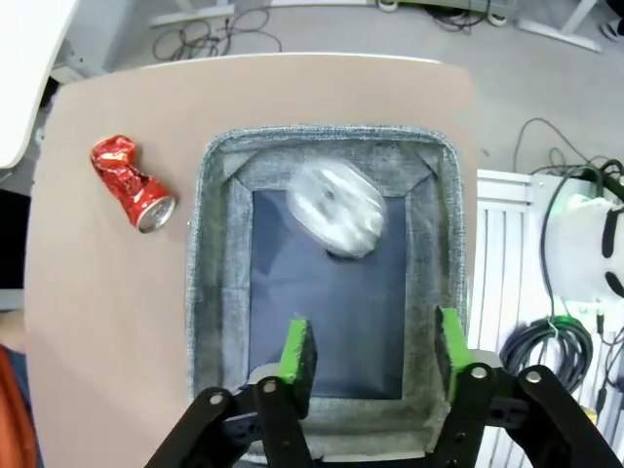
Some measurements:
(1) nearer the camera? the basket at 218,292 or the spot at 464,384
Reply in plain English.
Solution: The spot at 464,384 is in front.
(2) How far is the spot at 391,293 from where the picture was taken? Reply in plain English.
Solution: Depth: 33.6 cm.
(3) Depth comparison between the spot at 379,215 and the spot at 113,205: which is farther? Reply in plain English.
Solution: The spot at 113,205 is more distant.
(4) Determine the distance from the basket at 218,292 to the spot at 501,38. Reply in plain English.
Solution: approx 155.7 cm
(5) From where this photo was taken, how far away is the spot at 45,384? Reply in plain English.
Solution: About 37.4 cm.
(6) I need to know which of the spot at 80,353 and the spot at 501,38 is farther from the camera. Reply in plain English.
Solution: The spot at 501,38 sits farther back.
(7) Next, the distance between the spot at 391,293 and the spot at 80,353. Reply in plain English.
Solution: About 38.9 cm apart.
